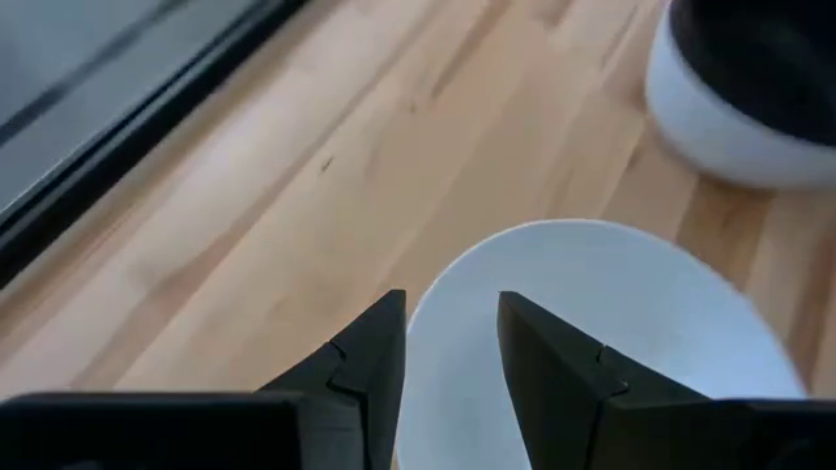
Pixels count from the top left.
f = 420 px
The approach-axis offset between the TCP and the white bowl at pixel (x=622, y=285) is 102 millimetres.
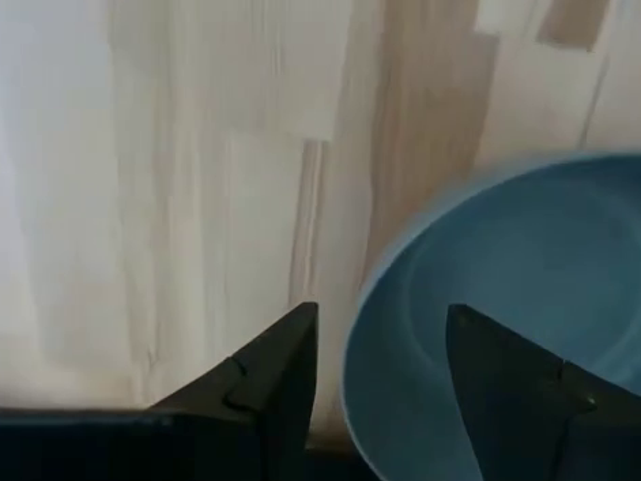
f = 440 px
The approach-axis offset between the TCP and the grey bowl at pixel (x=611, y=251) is 82 millimetres.
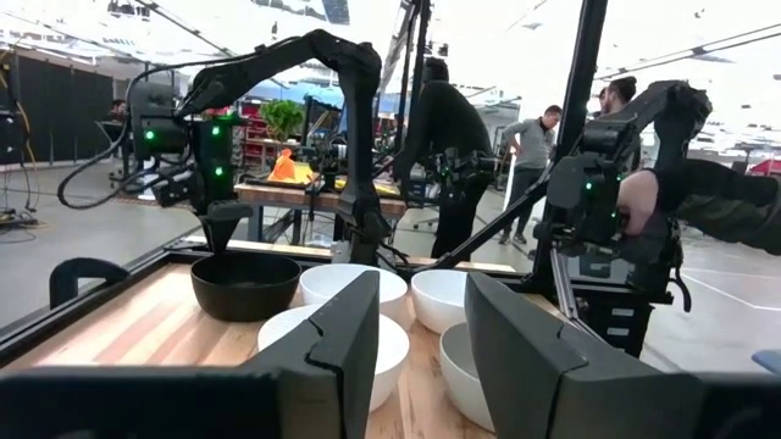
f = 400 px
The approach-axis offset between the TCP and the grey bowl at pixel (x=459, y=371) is 214 millimetres.
